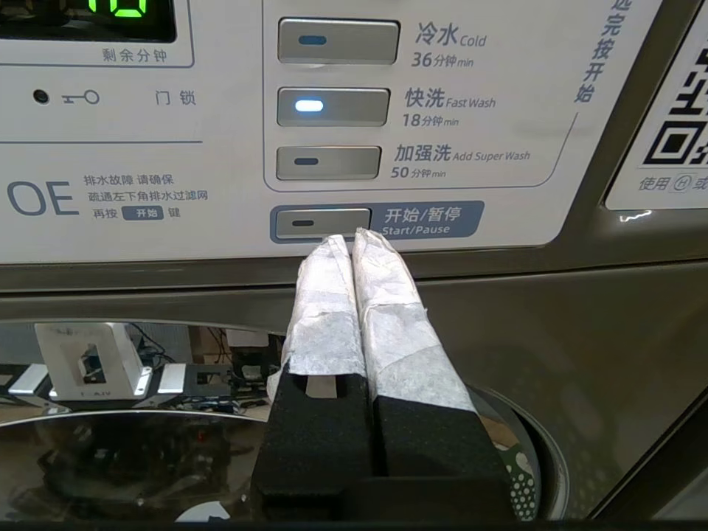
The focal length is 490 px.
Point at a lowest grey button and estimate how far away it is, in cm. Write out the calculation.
Position in the image: (317, 39)
Endpoints: (279, 40), (397, 43)
Apparent size = sqrt((397 - 279)**2 + (43 - 40)**2) = 118 px
Physical size ~ 2.9 cm
Depth = focal length * physical size / apparent size = 490 * 2.9 / 118 = 12.0 cm
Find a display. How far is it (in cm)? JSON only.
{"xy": [64, 26], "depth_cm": 10.9}
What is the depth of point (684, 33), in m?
0.135
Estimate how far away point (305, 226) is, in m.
0.151
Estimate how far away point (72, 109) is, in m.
0.120
